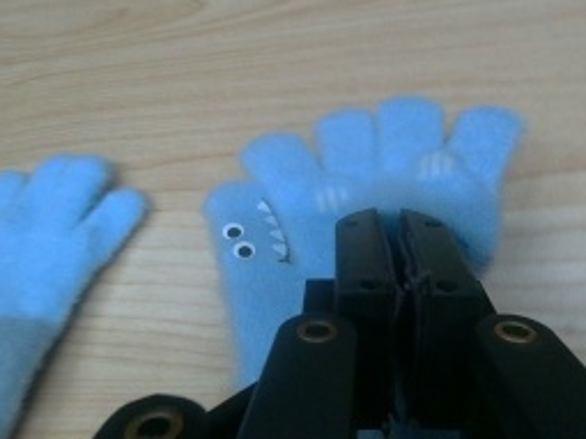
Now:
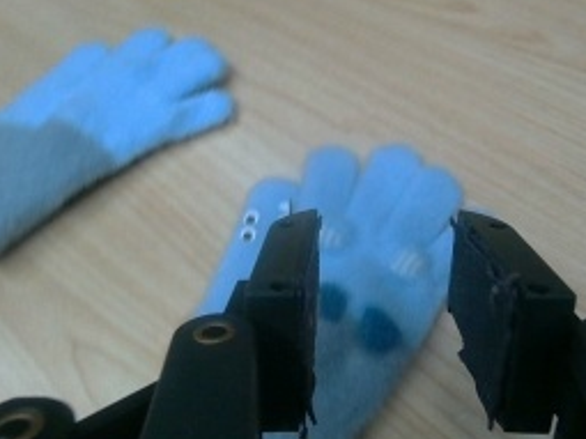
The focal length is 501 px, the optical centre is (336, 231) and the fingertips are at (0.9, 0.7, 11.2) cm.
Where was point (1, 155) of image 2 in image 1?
out of view
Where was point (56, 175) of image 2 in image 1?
out of view
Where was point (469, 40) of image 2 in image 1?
[319, 16]
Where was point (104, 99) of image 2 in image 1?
out of view
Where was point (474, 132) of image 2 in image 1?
[386, 84]
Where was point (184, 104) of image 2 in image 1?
[90, 222]
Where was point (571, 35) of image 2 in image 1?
out of view
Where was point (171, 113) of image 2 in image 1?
[82, 239]
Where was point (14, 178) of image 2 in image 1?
out of view
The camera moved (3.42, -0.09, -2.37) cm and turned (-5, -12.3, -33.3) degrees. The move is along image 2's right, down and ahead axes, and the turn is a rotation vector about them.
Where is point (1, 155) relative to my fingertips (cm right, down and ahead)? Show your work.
Match in image 1: out of view, so can't triangulate
Depth by eye ≈ 19.3 cm
Right of the camera ≈ -13.1 cm
Down from the camera ≈ -3.0 cm
Offset = (right, down, depth) - fingertips = (-13.1, -3.0, 19.3) - (0.9, 0.7, 11.2) = (-14.0, -3.7, 8.1) cm
Is that point where the fingertips would close? no
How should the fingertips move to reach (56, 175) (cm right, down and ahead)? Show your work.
Match in image 1: out of view, so can't triangulate
Depth by eye ≈ 18.8 cm
Right of the camera = (x - centre x) × depth / focal length = (56 - 336) × 18.8 / 501 = -10.5 cm
Down from the camera = (y - centre y) × depth / focal length = (175 - 231) × 18.8 / 501 = -2.1 cm
Offset = (right, down, depth) - fingertips = (-10.5, -2.1, 18.8) - (0.9, 0.7, 11.2) = (-11.4, -2.8, 7.6) cm
Is that point where the fingertips would close? no
